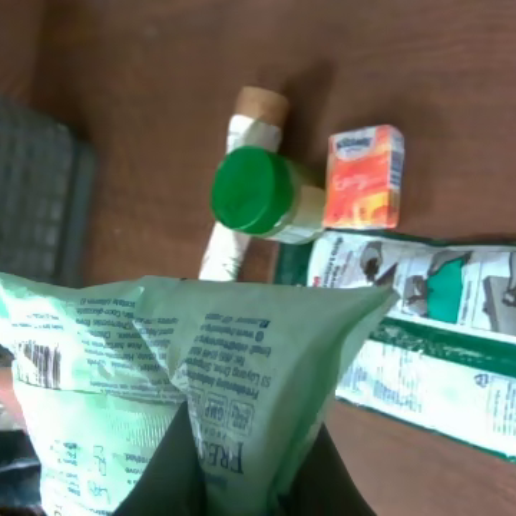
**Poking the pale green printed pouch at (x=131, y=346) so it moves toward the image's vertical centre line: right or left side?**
Left

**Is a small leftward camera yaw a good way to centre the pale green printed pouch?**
Yes

